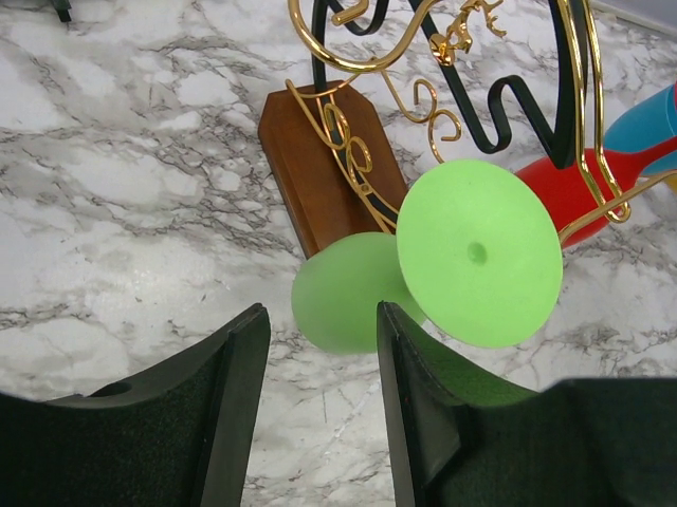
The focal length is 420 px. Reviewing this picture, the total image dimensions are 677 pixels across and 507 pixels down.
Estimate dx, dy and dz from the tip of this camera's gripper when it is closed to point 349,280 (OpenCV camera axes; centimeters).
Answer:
(1.1, -0.7, 7.9)

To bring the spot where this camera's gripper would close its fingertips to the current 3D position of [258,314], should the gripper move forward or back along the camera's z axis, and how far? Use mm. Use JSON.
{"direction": "back", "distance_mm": 18}

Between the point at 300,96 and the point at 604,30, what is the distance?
0.555m

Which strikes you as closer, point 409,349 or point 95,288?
point 409,349

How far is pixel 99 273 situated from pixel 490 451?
38.5cm

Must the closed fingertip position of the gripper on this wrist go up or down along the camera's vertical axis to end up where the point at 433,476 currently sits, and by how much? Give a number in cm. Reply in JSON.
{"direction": "down", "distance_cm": 1.8}

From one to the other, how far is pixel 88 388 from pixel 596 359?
572 mm

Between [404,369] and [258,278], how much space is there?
1.061 feet

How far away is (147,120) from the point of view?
394mm

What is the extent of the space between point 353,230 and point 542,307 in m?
0.279

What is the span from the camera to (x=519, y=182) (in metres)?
0.171

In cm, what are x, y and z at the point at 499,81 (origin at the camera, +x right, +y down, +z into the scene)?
(8.9, -10.0, 23.2)

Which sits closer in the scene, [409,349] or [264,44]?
[409,349]

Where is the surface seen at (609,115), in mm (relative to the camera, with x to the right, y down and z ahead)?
(404, -217, 620)

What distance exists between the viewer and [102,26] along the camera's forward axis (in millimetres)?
395

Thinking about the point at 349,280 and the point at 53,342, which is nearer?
the point at 349,280

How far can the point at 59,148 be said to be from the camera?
0.365 metres

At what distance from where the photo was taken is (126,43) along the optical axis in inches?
15.74

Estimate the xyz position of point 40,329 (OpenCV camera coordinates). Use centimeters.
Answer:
(-24.9, 5.8, 33.8)

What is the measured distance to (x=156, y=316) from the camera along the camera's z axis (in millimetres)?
368

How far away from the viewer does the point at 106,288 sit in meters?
0.359

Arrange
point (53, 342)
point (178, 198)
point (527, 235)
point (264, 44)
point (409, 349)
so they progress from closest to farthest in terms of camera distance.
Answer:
1. point (409, 349)
2. point (527, 235)
3. point (53, 342)
4. point (178, 198)
5. point (264, 44)

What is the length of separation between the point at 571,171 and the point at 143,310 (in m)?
0.373

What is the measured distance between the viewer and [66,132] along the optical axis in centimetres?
36.9

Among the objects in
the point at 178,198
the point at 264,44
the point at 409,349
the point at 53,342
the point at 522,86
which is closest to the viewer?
the point at 409,349

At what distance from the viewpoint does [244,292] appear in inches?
15.67

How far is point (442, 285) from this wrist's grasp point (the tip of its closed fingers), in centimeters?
4.4
